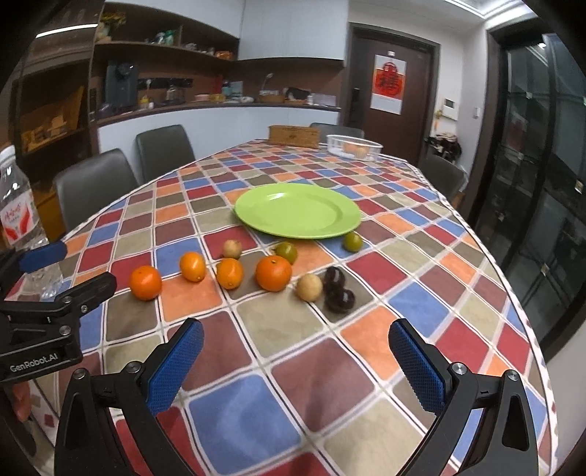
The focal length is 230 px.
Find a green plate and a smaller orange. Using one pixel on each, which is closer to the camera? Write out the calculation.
Green plate: pixel (289, 210), depth ~ 40.0 cm
Smaller orange: pixel (229, 270), depth ~ 23.0 cm
Depths: 23.0 < 40.0
Answer: smaller orange
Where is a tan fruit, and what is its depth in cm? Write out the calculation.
Location: (310, 286)
Opposite edges: (299, 297), (319, 278)
Span in the image = sqrt((319 - 299)**2 + (297 - 278)**2) = 28 px
True span ~ 2.9 cm
Distance = focal length * true span / span in the image = 230 * 2.9 / 28 = 23.8 cm
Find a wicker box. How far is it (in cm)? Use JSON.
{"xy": [297, 136], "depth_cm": 99.4}
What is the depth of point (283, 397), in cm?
14.9
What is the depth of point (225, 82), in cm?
188.8
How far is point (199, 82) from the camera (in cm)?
156.9
